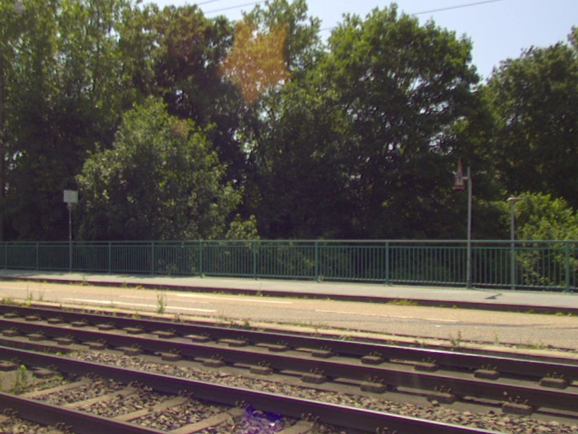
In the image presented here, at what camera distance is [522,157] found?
2044 inches

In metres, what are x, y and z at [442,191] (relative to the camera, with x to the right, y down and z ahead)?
(8.05, -1.34, 38.78)

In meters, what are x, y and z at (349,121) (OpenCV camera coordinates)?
(3.60, -5.84, 44.32)

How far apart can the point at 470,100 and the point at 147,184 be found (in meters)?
19.4

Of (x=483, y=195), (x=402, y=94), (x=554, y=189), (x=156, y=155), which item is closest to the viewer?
(x=156, y=155)

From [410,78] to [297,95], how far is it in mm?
7979

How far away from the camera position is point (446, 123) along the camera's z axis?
44457mm

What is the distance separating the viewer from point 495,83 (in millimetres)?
50808

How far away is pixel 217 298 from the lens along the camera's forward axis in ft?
55.0

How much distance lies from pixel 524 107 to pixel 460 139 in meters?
13.5

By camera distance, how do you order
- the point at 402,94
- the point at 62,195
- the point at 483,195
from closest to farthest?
1. the point at 62,195
2. the point at 402,94
3. the point at 483,195

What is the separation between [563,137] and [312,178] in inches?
692

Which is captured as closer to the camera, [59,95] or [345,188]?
[59,95]

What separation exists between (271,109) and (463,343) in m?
44.6

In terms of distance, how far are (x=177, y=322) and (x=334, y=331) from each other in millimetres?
2467

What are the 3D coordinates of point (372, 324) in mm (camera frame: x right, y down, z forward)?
(1329, 1738, 11669)

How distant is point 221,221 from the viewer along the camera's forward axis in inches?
1180

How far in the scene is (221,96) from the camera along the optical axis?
44.7 meters

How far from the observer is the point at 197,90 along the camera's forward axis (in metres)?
45.5

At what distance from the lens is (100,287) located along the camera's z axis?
20.5m

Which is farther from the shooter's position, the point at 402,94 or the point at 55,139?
the point at 402,94

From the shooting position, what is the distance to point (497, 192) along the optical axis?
40.2m

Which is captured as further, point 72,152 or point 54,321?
point 72,152
